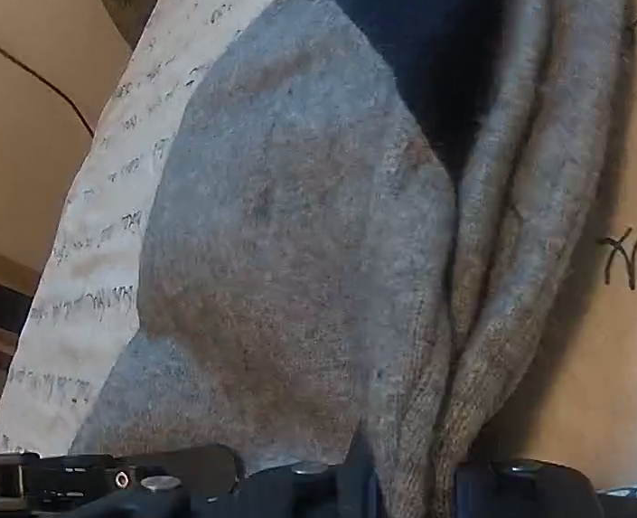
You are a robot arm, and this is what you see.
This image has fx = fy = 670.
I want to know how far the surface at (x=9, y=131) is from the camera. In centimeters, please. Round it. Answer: About 101 cm.
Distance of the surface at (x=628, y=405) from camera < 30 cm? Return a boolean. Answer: true
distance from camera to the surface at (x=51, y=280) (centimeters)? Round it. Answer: That's 67 cm.
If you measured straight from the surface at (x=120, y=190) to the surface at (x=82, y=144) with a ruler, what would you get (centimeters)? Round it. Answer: About 57 cm.
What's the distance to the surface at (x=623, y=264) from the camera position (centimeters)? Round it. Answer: Approximately 14 cm.
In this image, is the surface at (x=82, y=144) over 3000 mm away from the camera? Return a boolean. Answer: false
